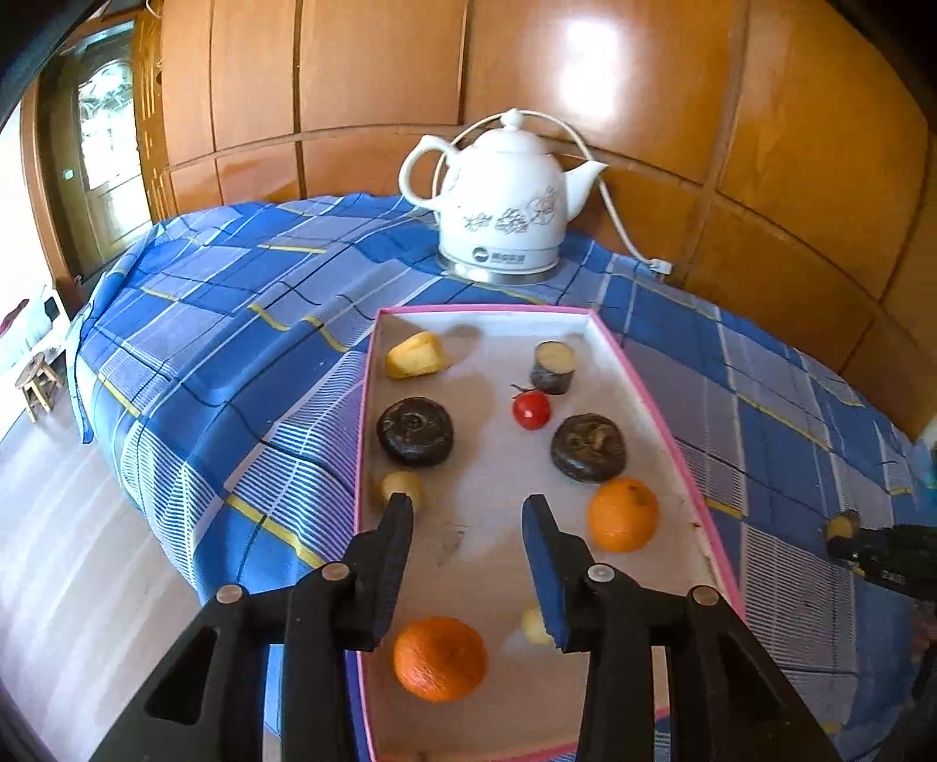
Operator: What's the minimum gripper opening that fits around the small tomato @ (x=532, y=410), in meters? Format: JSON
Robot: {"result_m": 0.026}
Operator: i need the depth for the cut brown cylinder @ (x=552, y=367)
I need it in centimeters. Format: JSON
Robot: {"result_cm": 25.1}
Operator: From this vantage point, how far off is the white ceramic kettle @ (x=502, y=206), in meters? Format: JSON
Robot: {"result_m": 0.320}
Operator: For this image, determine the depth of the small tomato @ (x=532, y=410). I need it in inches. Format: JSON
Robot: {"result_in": 8.9}
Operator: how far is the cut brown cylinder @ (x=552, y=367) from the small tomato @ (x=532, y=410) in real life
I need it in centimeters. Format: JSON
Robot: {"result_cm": 4.4}
